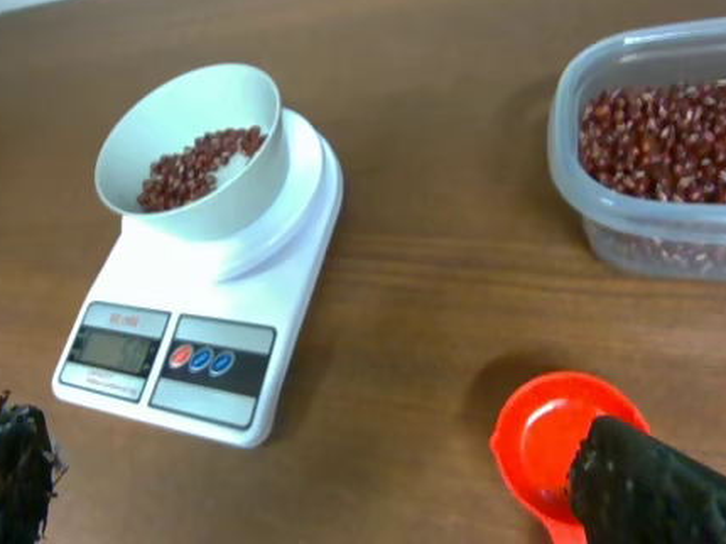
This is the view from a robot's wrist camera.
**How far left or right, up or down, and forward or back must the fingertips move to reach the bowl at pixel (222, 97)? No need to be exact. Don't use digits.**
sixty-seven millimetres left, six millimetres up and two hundred ninety-five millimetres forward

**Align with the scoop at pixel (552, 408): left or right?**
right

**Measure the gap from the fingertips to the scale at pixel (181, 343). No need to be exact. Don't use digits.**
two hundred thirty-nine millimetres

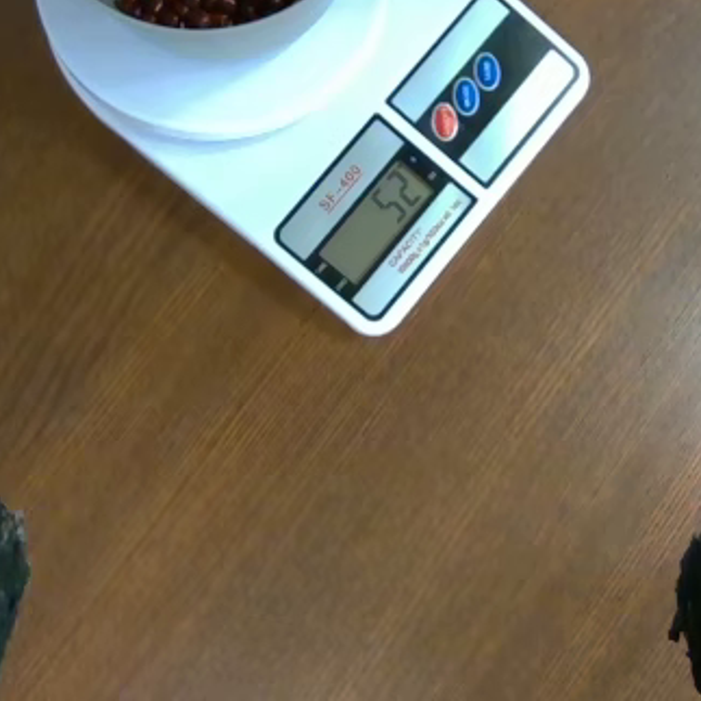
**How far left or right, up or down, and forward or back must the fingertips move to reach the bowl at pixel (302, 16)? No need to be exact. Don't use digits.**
twenty millimetres left, fifty-seven millimetres up and one hundred ninety millimetres forward

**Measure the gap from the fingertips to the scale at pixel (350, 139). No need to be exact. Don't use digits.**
two hundred twenty-one millimetres

